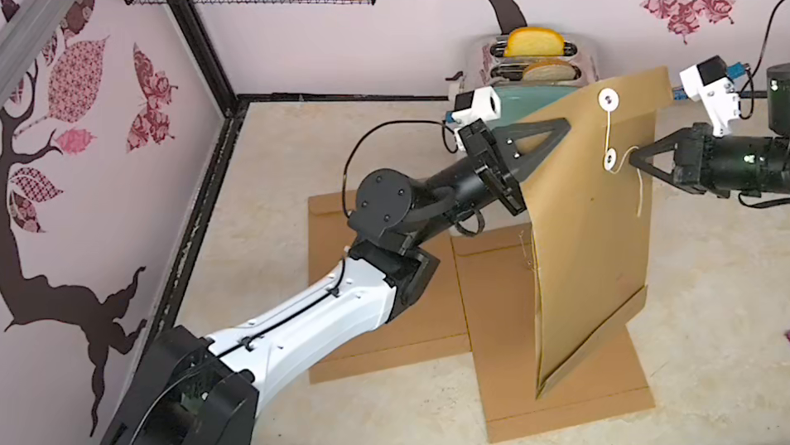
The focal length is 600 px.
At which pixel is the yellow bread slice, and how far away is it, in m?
(532, 41), 1.043 m
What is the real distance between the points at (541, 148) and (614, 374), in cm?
44.2
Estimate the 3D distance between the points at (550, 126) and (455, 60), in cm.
59.5
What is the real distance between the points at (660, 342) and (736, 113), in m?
0.42
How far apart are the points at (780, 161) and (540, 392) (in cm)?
34.3
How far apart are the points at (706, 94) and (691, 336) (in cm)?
44.1
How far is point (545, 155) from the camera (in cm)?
61.1
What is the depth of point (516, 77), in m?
1.02
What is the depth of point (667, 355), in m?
0.90
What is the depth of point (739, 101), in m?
0.64
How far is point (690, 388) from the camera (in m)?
0.86
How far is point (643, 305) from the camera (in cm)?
81.0
